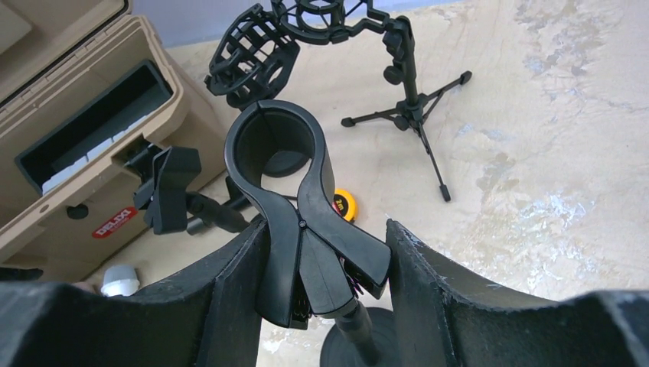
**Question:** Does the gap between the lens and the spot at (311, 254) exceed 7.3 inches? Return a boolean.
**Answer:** False

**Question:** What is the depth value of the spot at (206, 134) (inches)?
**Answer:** Approximately 18.7 inches

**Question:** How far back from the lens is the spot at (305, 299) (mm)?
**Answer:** Approximately 121 millimeters

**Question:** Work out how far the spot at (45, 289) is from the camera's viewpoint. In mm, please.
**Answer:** Approximately 35 millimeters

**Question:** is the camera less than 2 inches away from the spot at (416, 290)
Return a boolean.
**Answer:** False

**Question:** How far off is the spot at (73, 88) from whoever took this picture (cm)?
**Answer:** Approximately 52.0 centimeters

